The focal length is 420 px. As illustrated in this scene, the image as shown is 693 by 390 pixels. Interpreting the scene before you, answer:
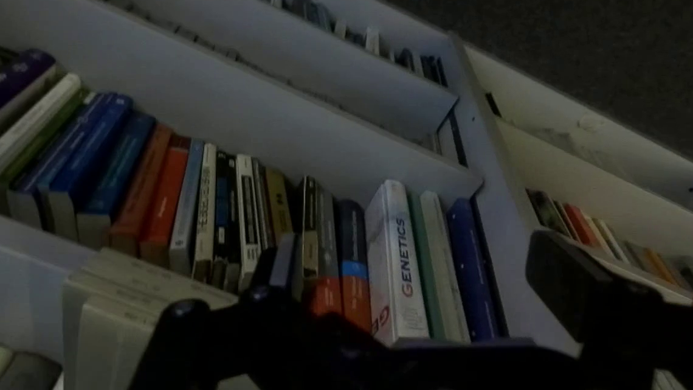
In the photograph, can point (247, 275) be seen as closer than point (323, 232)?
Yes

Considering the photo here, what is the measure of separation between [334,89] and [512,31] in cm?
69.3

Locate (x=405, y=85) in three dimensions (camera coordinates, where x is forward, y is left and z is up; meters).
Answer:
(0.920, -0.129, 0.240)

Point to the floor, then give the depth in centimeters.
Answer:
(558, 55), 132.2 centimeters

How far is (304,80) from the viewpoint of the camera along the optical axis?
0.936m

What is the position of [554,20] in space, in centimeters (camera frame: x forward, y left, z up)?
(126.6, -61.9, 51.8)

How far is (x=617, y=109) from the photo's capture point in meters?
1.400

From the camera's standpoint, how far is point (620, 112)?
1407mm

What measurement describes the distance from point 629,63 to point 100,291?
1.553m

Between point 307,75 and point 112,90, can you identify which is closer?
point 112,90

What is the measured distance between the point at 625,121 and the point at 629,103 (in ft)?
0.214

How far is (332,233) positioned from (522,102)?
3.200ft

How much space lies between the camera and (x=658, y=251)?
111.6 centimetres

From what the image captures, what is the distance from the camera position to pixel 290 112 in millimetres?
615

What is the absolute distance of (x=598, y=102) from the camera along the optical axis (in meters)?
1.393

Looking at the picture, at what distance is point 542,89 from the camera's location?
51.15 inches

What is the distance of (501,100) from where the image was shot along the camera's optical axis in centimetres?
132.6
